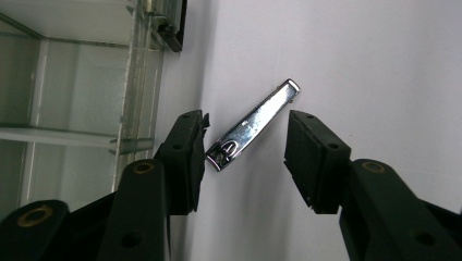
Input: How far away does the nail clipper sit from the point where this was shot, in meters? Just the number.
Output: 0.112
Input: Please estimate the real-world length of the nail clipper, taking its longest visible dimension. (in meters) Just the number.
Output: 0.057
